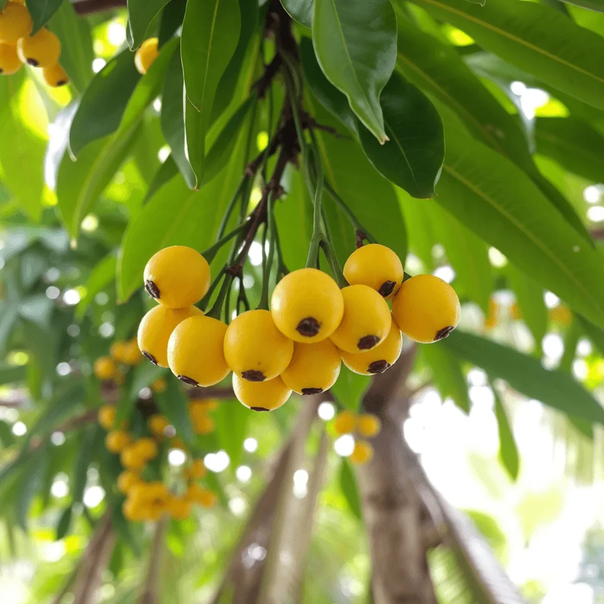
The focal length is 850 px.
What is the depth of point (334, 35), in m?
0.259
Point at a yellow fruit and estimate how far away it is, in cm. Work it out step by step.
Location: (307, 305)
Endpoints: (303, 268), (311, 342)
Span in the image = √((311 - 303)² + (342 - 268)²) = 74 px
Physical span ≈ 2.1 cm
Distance from the camera = focal length × physical span / span in the image = 850 × 2.1 / 74 = 24.1 cm
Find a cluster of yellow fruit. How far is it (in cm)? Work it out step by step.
Location: (292, 324)
Endpoints: (137, 335), (459, 314)
Span in the image = √((459 - 137)² + (335 - 314)²) = 323 px
Physical span ≈ 9.9 cm
Distance from the camera = focal length × physical span / span in the image = 850 × 9.9 / 323 = 26.1 cm
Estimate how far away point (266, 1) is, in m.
0.351
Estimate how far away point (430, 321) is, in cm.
26.4
